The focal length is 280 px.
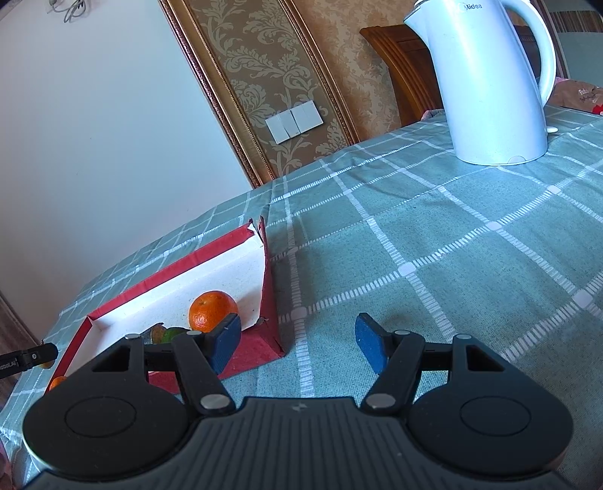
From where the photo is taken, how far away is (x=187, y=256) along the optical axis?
1.137 ft

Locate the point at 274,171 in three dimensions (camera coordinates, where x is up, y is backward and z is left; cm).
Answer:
(25.8, -88.3, 7.6)

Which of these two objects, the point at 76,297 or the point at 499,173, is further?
the point at 76,297

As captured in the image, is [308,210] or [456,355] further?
[308,210]

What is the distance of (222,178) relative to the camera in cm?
88.3

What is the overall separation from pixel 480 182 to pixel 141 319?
44.7 centimetres

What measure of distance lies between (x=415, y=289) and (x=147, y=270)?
507 mm

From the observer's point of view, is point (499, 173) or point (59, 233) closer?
point (499, 173)

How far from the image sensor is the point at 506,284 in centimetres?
14.7

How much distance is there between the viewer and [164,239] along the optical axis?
0.66 meters

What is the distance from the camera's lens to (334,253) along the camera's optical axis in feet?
0.90

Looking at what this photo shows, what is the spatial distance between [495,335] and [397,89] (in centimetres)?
104.8

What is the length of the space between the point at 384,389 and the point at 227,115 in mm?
872

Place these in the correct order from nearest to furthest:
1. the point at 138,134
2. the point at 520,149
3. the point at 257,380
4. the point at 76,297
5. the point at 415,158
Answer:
1. the point at 257,380
2. the point at 520,149
3. the point at 415,158
4. the point at 76,297
5. the point at 138,134

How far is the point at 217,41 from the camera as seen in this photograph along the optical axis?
2.233 feet

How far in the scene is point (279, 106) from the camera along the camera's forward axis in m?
0.82

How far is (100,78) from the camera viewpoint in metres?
0.64

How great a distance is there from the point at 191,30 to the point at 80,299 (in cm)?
86.4

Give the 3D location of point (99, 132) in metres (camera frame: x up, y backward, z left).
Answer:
(0.405, -0.718, 0.676)

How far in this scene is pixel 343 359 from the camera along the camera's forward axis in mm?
165

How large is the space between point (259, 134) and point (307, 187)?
1.452 ft

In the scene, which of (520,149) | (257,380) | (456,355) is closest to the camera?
(456,355)

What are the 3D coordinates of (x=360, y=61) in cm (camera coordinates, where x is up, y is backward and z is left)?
(72.9, -88.6, -23.9)
